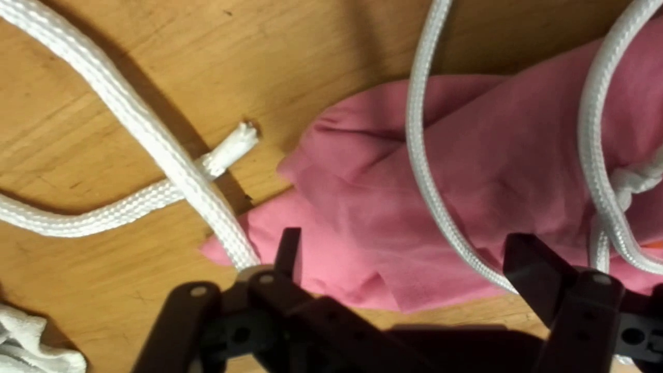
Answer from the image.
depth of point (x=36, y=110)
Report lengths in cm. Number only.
20.0

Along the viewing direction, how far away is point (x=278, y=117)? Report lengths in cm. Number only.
18.5

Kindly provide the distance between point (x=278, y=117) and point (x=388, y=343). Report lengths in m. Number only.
0.130

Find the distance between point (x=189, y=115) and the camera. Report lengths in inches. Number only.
7.5

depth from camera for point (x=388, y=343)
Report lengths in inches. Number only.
3.1

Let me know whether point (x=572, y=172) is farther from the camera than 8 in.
No.

